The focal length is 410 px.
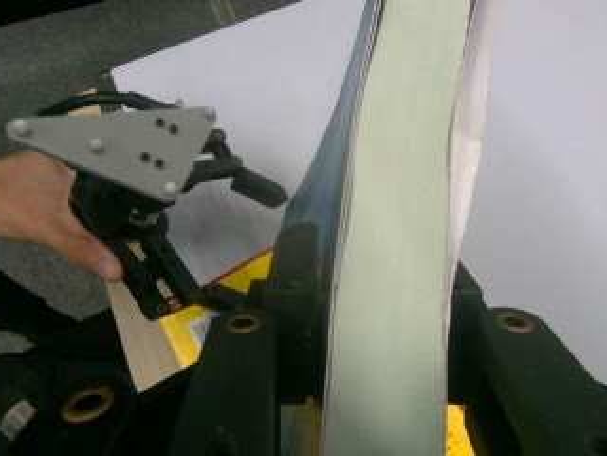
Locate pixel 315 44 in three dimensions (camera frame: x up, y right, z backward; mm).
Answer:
(183, 13, -410)

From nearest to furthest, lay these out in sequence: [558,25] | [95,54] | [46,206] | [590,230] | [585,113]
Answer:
1. [46,206]
2. [590,230]
3. [585,113]
4. [558,25]
5. [95,54]

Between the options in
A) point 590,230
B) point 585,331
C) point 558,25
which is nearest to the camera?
point 585,331

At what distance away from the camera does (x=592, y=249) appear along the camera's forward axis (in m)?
0.320

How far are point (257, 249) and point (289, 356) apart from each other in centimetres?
26.9

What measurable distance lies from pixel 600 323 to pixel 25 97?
1449 mm

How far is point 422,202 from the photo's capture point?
71 millimetres

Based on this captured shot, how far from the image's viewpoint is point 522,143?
35.7cm

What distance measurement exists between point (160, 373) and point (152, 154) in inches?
7.41

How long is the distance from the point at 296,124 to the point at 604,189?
271 mm

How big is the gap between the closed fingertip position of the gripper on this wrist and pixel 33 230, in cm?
21.5

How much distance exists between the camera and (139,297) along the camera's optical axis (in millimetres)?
246

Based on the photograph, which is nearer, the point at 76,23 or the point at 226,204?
the point at 226,204

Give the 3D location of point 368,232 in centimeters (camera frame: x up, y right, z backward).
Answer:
(-0.1, 1.1, -7.2)

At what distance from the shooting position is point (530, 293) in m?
0.312

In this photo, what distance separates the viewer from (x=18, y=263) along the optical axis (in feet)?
3.548

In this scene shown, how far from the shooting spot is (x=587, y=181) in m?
0.340

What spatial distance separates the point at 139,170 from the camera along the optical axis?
0.213m

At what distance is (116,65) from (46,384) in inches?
41.85

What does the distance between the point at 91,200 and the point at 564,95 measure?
1.305 ft

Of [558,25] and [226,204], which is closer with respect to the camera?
[226,204]

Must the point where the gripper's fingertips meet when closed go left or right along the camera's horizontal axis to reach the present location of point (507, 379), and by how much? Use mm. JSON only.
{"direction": "right", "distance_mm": 17}

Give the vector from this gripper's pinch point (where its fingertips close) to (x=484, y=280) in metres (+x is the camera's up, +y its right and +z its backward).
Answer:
(-0.034, 0.130, -0.206)

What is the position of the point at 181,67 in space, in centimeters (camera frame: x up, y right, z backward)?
(15.9, -12.1, -41.2)

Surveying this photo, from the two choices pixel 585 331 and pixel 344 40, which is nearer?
pixel 585 331

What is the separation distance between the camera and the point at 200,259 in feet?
1.134

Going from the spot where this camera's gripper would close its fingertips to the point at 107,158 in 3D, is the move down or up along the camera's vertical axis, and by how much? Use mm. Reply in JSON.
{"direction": "up", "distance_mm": 40}
